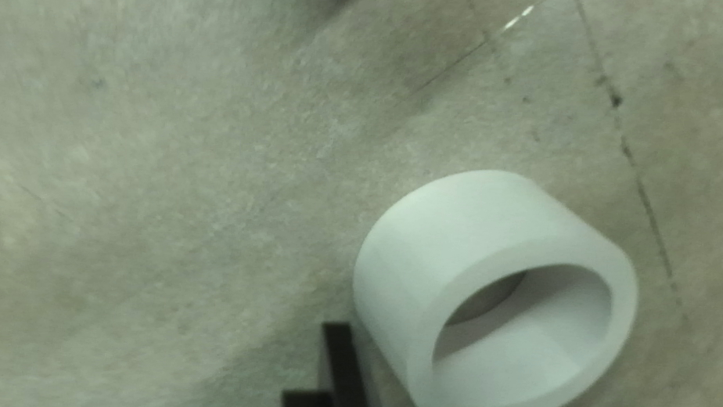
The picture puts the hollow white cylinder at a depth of 8 inches.
